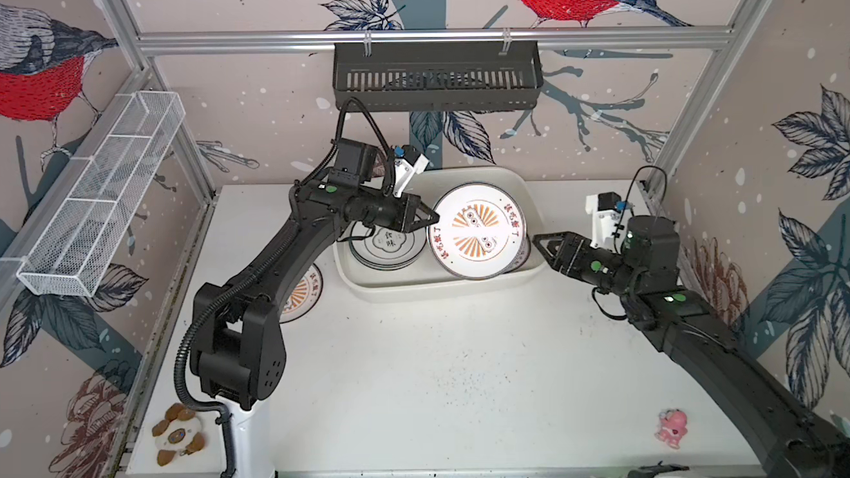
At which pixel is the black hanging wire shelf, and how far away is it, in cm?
(406, 76), 108.0 cm
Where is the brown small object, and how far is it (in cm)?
(178, 433), 81.6 cm
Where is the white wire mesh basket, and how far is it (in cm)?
(71, 254), 71.6 cm
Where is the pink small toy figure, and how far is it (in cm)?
(673, 422), 83.3 cm
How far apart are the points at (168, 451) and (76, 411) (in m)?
0.170
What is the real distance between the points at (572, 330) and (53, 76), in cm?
104.5
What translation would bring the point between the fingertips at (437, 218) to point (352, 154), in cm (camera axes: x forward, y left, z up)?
-14.3, 13.9, 9.3
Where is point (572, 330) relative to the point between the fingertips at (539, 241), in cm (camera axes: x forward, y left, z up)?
15.0, -10.9, -18.8
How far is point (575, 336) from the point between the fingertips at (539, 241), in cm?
27.1
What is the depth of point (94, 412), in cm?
84.6
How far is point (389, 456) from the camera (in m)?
0.821
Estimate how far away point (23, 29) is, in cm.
70.7
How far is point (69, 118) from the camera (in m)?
0.796
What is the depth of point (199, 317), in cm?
51.9
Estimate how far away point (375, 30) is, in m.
0.964
